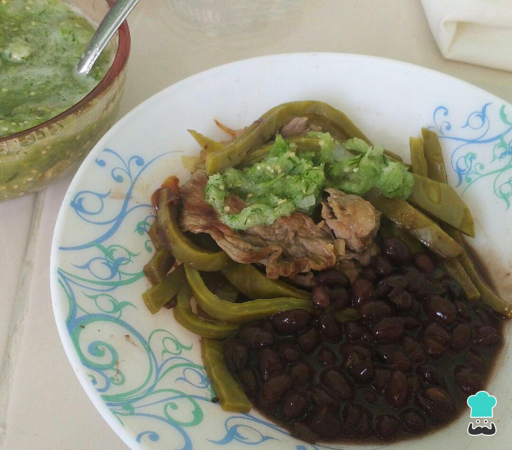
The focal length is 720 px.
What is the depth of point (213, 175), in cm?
30.4
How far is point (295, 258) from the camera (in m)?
0.304
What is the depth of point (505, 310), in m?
0.299
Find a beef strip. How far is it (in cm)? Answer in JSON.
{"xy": [279, 236], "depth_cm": 30.4}
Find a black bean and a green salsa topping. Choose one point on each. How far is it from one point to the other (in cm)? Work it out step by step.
Black bean: at (436, 404), depth ≈ 26.8 cm
Green salsa topping: at (304, 179), depth ≈ 29.9 cm
Difference in the image plane ≈ 9.7 cm
Depth difference = 29.9 - 26.8 = 3.1 cm
Total distance = sqrt(difference in the image plane^2 + depth difference^2) = sqrt(9.7^2 + 3.1^2) = 10.2 cm
